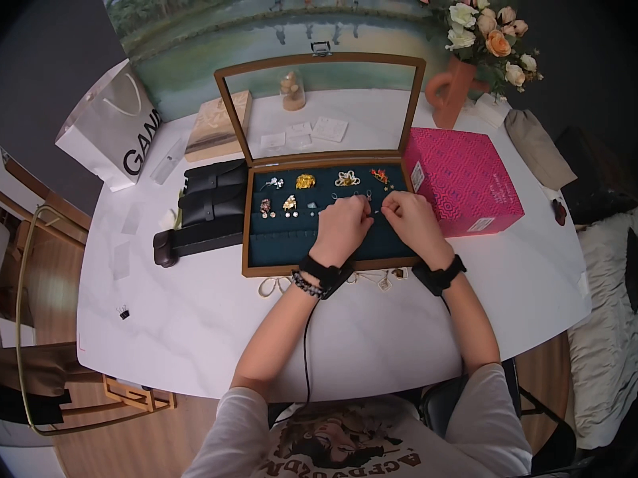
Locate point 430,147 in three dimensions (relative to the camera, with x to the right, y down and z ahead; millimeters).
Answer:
(224, -187, 434)

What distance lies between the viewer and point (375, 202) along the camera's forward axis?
1.631ft

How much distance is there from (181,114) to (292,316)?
31.71 inches

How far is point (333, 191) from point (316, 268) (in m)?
0.22

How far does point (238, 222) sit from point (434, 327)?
43.9cm

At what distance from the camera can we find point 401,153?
0.51 metres

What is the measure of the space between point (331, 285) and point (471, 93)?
0.80m

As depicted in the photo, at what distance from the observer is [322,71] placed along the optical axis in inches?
22.70

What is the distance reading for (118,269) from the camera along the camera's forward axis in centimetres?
49.2

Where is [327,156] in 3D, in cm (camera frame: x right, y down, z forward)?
(1.8, -18.3, 52.3)

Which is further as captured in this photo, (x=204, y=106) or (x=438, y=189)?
(x=204, y=106)

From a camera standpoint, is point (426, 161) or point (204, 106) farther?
point (204, 106)

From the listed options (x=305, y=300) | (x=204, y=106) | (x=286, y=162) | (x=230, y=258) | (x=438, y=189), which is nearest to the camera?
(x=305, y=300)

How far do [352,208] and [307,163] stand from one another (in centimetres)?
20.9

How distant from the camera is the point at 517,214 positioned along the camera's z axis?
1.229 ft

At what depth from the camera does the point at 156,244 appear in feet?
1.51

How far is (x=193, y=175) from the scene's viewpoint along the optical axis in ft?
1.73

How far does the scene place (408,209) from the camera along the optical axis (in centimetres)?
36.8

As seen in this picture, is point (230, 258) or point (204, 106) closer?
point (230, 258)

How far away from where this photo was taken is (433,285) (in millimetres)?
380

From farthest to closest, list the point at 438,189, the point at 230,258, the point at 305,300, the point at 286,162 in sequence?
the point at 286,162, the point at 230,258, the point at 438,189, the point at 305,300

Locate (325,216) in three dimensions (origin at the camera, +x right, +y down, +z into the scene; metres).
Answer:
(0.010, -0.035, 0.384)

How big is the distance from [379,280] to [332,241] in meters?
0.15
